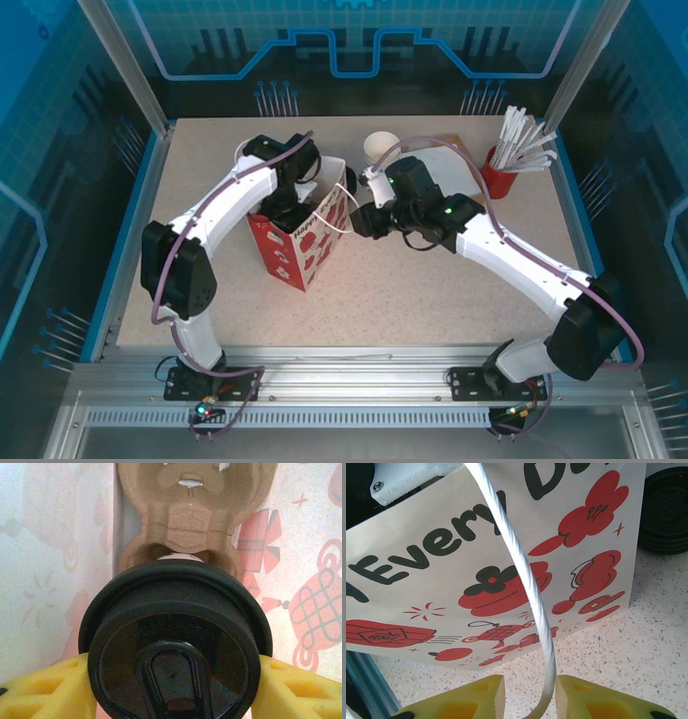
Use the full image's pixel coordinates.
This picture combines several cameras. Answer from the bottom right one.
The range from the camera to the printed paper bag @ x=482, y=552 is 0.114 meters.
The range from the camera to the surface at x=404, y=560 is 0.107 meters.
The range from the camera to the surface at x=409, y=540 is 0.098 meters.
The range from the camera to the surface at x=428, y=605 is 0.141 meters.
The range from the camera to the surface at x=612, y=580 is 0.196 meters.
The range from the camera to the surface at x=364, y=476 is 0.120 meters.
